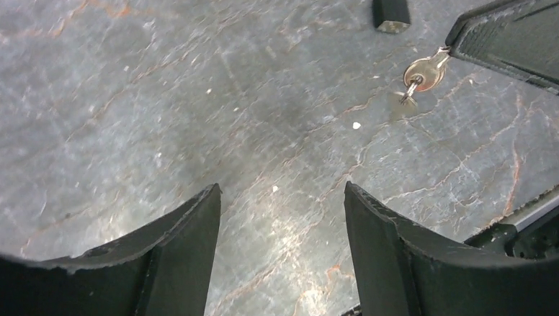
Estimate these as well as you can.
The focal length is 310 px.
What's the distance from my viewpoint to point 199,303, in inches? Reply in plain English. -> In camera coordinates, point 199,303 has a depth of 4.4 inches.
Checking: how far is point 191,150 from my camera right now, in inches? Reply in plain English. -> From where the picture was taken, point 191,150 is about 9.7 inches away.
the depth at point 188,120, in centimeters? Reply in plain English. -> The depth of point 188,120 is 24.7 centimeters.
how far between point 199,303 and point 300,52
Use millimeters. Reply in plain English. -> In the real scene, point 199,303 and point 300,52 are separated by 228 millimeters, point to point.
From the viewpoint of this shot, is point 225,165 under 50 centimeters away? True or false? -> true
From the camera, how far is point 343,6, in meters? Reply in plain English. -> From where the picture was taken, point 343,6 is about 0.298 meters away.
